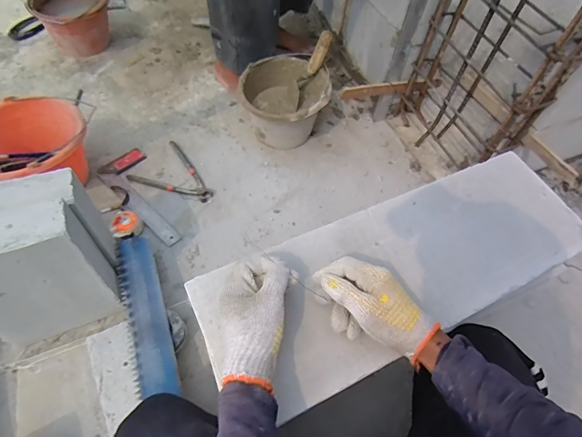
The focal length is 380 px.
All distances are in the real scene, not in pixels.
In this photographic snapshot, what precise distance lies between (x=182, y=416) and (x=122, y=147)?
2.473 ft

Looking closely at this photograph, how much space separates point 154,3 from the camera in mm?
1399

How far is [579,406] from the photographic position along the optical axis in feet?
2.335

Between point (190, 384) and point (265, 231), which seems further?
point (265, 231)

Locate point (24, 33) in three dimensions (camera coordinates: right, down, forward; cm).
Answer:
(-86.2, -59.9, 122.1)

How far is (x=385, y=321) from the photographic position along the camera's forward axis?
0.407 m

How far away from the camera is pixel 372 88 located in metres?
0.999

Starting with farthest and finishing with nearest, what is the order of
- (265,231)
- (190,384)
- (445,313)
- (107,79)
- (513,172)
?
(107,79), (265,231), (190,384), (513,172), (445,313)

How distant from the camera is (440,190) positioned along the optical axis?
1.975 ft

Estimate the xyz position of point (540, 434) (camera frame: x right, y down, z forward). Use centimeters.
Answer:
(22.3, 19.3, 33.6)

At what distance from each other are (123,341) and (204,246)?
10.40 inches

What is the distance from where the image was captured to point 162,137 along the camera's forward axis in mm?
1040

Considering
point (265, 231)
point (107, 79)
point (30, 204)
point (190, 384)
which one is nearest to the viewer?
point (30, 204)

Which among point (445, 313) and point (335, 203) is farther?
point (335, 203)

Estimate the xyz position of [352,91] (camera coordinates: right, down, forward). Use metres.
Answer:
(0.163, -0.334, 0.994)

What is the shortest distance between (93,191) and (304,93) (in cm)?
61.2

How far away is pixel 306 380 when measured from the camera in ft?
1.429

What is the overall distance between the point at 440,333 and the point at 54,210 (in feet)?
1.794

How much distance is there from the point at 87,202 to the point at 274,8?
0.676 metres

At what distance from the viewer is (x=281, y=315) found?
0.398 m

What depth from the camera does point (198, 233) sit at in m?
0.883

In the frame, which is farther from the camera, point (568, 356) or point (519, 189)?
point (568, 356)

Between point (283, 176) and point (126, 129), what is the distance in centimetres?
46.3
